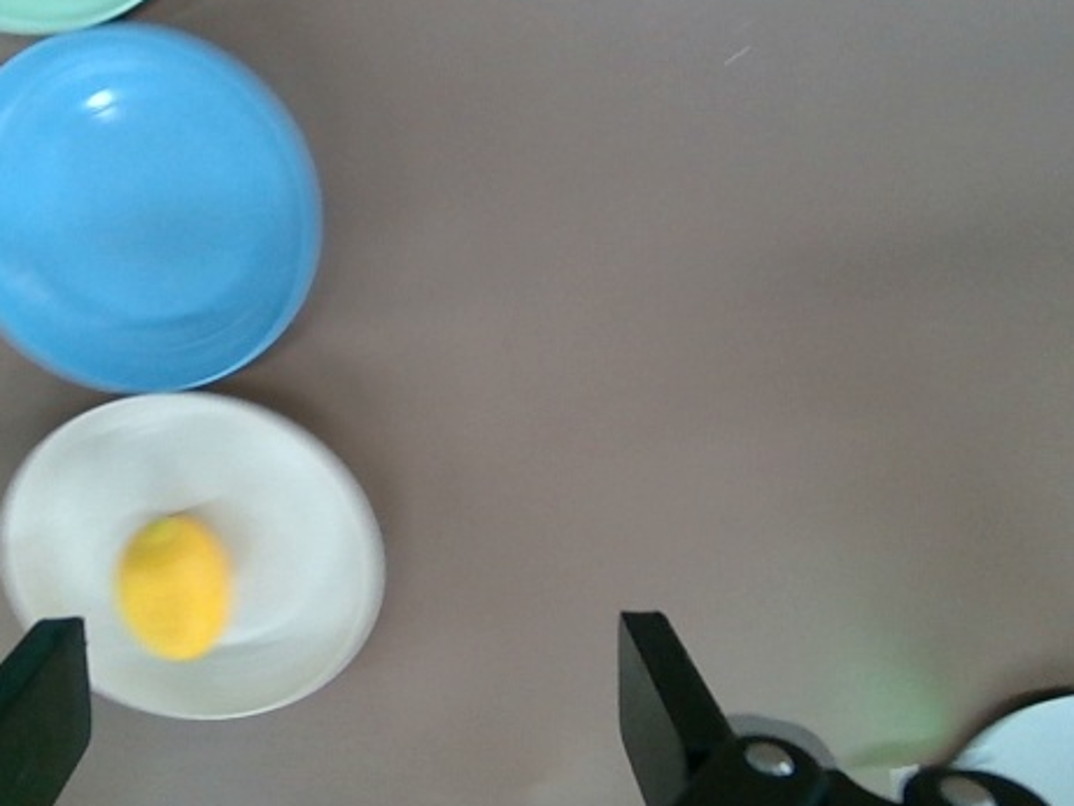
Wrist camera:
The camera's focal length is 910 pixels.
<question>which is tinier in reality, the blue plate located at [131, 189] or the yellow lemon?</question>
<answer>The yellow lemon</answer>
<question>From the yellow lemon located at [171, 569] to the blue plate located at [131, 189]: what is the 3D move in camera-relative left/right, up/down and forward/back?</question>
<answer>Left: 1in, up: 8in and back: 1in</answer>
